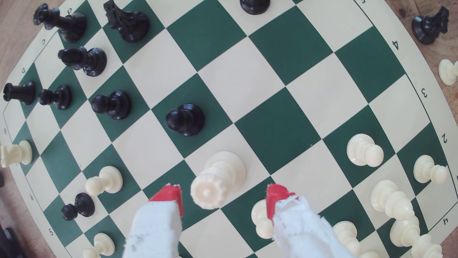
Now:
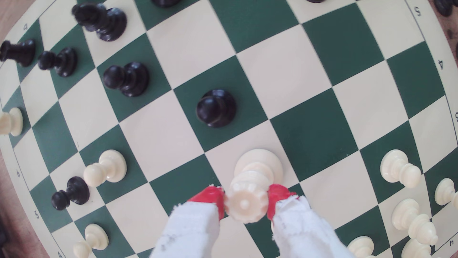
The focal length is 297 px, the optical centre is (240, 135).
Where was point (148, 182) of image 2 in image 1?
[141, 190]
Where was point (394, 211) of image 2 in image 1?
[371, 194]
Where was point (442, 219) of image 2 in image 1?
[427, 197]
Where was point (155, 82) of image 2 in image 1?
[137, 105]
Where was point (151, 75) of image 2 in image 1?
[132, 100]
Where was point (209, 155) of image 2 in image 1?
[188, 160]
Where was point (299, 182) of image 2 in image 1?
[270, 175]
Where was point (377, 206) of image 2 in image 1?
[352, 190]
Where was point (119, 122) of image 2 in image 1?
[111, 142]
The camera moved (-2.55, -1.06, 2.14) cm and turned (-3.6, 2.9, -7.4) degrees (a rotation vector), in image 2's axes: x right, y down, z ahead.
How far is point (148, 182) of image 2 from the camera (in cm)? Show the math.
Match in image 1: (141, 190)
Lens distortion: too large to triangulate
Depth by eye ≈ 15.7 cm
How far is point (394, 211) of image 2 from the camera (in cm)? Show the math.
Match in image 1: (371, 194)
Lens distortion: too large to triangulate
Depth by eye ≈ 15.0 cm
